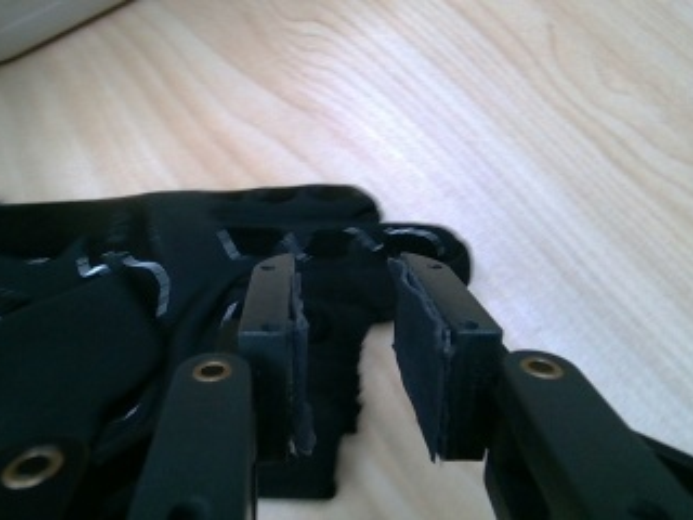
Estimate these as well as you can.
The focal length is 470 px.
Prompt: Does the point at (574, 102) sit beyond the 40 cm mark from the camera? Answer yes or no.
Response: No

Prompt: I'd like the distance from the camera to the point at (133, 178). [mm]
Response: The point at (133, 178) sits about 171 mm away.

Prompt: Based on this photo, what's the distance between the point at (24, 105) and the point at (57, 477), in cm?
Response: It's about 19.1 cm.

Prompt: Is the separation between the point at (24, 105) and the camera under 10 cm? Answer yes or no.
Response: No

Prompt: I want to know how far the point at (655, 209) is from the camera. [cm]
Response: That's 16.1 cm.

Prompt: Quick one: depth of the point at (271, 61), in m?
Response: I'd estimate 0.188 m.

